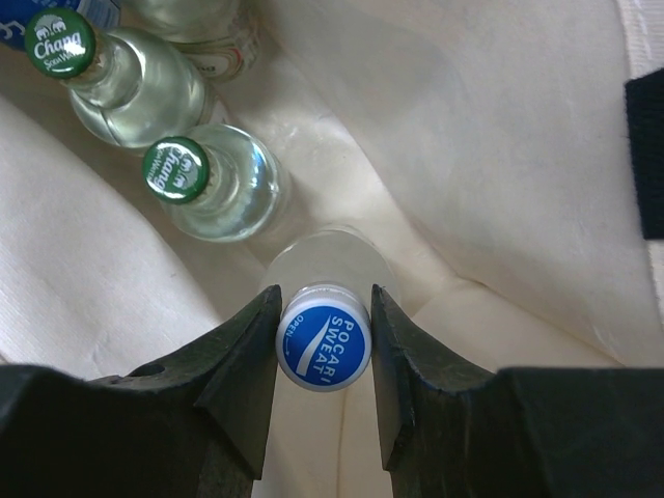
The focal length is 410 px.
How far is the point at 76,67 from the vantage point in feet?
0.516

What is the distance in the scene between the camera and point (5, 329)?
5.37 inches

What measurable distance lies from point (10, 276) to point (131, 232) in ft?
0.147

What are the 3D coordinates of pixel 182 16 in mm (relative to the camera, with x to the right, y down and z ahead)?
(-82, -120, 210)

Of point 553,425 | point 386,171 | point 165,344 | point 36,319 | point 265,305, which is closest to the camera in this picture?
point 553,425

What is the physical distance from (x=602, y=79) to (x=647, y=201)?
0.128ft

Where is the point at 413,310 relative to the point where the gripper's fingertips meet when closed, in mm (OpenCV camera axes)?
(65, 34, 182)

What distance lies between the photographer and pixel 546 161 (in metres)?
0.151

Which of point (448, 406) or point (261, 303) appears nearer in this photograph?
point (448, 406)

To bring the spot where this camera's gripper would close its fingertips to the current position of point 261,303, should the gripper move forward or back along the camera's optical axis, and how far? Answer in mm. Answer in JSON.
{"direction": "back", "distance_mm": 25}

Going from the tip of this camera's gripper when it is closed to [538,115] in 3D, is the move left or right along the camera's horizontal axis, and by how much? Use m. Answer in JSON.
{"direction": "right", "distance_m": 0.077}

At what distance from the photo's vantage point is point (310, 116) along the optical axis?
323 mm

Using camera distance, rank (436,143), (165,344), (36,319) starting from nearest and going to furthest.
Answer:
1. (36,319)
2. (165,344)
3. (436,143)

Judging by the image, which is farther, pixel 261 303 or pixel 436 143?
pixel 436 143

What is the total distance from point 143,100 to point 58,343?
0.118 m

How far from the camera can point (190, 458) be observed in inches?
2.49

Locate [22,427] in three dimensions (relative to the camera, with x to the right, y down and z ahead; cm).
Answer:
(-2.7, 1.5, 3.4)

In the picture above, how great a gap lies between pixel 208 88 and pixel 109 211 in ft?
0.347

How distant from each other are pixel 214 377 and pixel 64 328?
0.107 meters

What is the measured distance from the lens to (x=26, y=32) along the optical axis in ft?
0.515

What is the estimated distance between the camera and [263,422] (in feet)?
0.362

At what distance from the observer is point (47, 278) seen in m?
0.149

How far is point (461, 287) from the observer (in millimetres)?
306

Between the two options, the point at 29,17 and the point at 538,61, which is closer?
the point at 538,61

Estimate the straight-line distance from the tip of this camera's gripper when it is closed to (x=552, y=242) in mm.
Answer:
95

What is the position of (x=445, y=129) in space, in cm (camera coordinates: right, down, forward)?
(5.2, -5.8, 20.2)

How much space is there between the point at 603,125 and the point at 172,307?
6.75 inches
